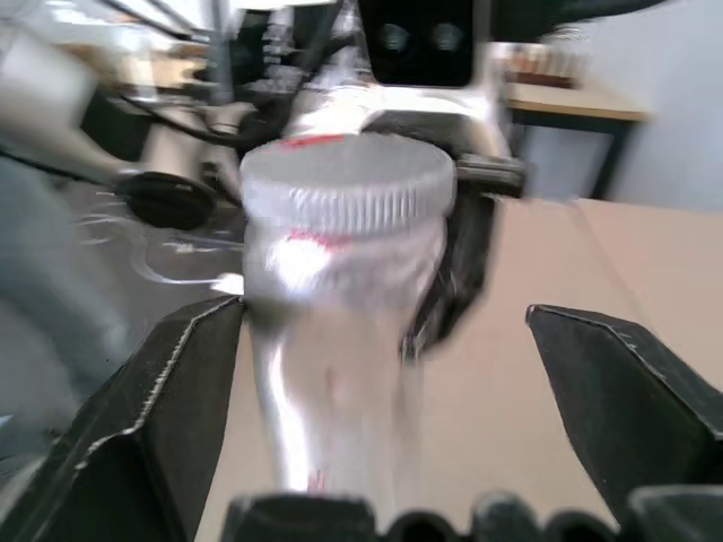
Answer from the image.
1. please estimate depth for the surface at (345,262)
In camera coordinates, the surface at (345,262) has a depth of 3.6 inches.
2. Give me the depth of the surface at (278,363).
The surface at (278,363) appears at a camera distance of 3.9 inches.
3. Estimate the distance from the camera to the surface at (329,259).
The surface at (329,259) sits 3.5 inches from the camera.
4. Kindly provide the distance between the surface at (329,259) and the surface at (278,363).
distance from the surface at (329,259) to the surface at (278,363) is roughly 1.1 inches
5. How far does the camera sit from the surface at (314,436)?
The depth of the surface at (314,436) is 3.9 inches.
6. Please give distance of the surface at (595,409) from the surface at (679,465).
The surface at (595,409) and the surface at (679,465) sit about 0.6 inches from each other.
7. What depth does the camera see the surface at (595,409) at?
The z-distance from the camera to the surface at (595,409) is 3.0 inches.
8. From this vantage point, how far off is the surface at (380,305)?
In this image, the depth of the surface at (380,305) is roughly 3.9 inches.
